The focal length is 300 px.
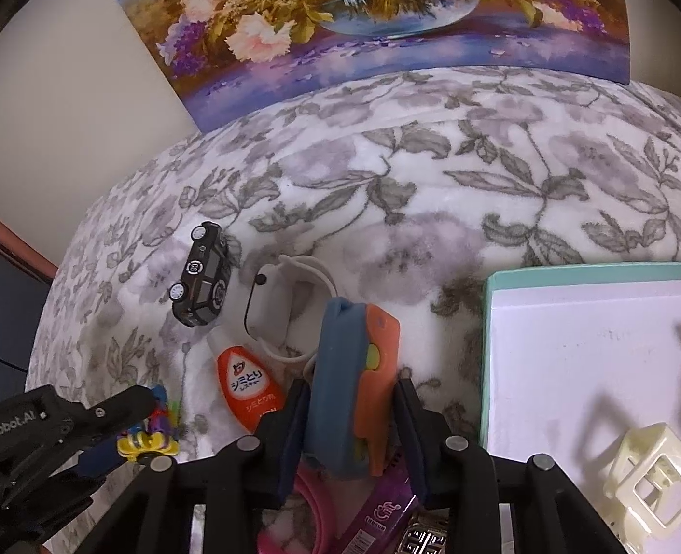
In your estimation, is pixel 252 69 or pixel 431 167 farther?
pixel 252 69

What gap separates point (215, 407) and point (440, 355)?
0.428 ft

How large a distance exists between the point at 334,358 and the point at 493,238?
0.10m

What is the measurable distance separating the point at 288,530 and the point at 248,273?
15.7 cm

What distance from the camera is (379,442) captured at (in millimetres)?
97

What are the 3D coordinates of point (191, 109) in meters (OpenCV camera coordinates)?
(-0.214, -0.248, 0.341)

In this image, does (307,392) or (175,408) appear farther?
(175,408)

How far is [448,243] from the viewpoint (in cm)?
15.1

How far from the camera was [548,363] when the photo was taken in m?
0.10

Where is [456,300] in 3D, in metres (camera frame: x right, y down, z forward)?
(0.056, 0.010, 0.135)

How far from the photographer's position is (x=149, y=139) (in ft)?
1.42

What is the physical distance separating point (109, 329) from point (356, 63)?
391mm

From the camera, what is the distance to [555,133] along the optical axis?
0.532ft

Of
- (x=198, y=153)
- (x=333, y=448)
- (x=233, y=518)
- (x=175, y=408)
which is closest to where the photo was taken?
(x=233, y=518)

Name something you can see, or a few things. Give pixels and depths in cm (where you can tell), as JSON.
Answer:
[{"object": "pink band", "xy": [295, 544]}, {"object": "black toy car", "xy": [203, 274], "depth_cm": 17.3}, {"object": "orange stain-remover bottle", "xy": [249, 385], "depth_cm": 13.1}, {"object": "purple packet", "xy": [372, 534], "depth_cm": 8.6}, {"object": "flower painting", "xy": [391, 18]}, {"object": "white smartwatch", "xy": [271, 303], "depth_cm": 13.9}]

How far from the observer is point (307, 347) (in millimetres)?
151

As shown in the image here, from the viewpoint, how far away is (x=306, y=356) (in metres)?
0.14

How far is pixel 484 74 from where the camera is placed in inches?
8.96
